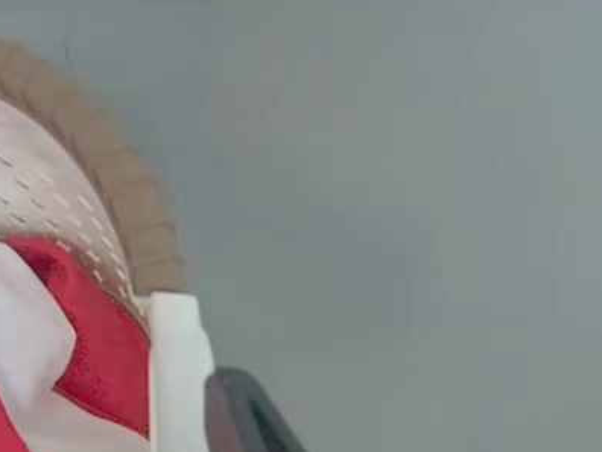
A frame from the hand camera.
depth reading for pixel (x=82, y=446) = 20 cm
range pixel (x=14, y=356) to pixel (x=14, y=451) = 3 cm
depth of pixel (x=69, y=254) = 22 cm
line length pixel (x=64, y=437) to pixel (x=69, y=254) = 5 cm
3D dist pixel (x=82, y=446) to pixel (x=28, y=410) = 2 cm
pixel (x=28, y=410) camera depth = 20 cm
